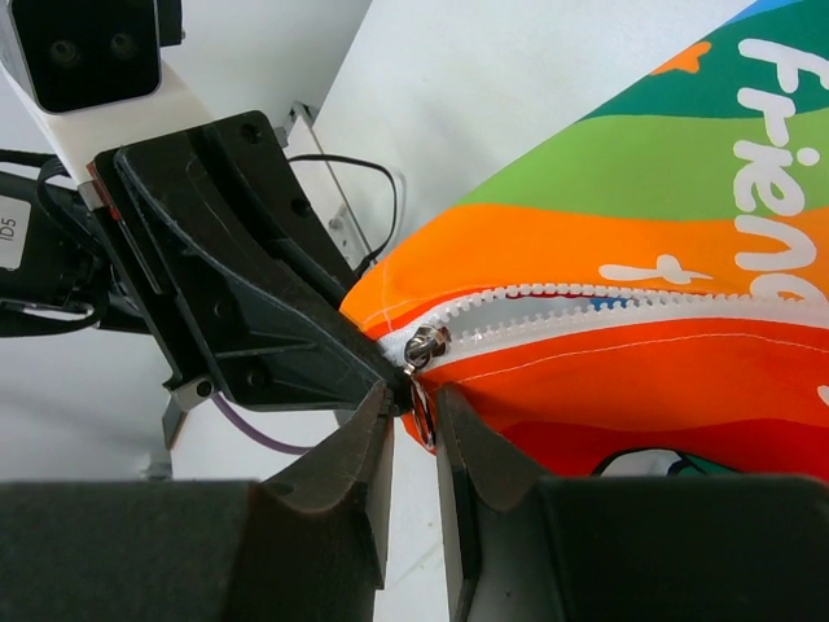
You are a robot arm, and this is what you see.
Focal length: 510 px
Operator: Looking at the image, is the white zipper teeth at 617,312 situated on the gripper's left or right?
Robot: Right
